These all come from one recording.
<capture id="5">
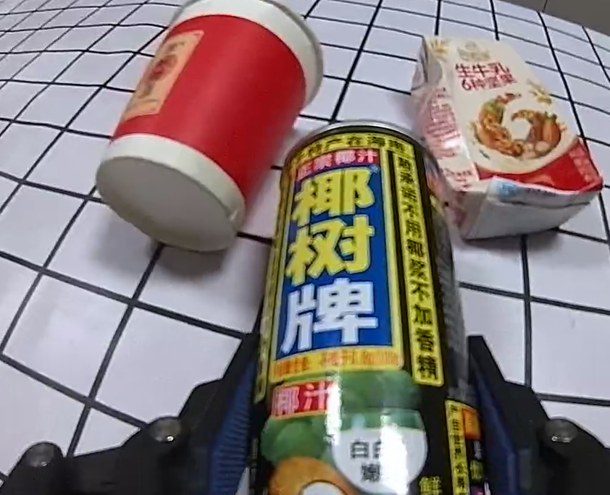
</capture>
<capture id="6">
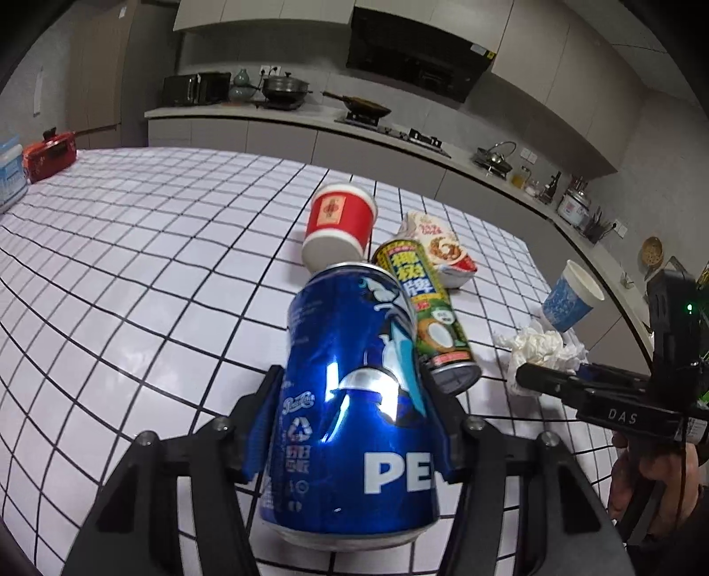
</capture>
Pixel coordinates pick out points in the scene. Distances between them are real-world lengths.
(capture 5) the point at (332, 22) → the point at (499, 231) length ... 8 in.
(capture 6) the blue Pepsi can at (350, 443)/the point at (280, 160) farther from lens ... The point at (280, 160).
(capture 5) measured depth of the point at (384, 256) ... 4 in.
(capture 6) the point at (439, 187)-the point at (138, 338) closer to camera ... The point at (138, 338).
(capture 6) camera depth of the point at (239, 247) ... 10 in.
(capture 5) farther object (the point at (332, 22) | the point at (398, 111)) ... The point at (332, 22).
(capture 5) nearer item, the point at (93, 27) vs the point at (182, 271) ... The point at (182, 271).
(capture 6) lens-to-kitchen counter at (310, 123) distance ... 51 in.
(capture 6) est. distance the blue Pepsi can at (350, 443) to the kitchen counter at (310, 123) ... 64 in.
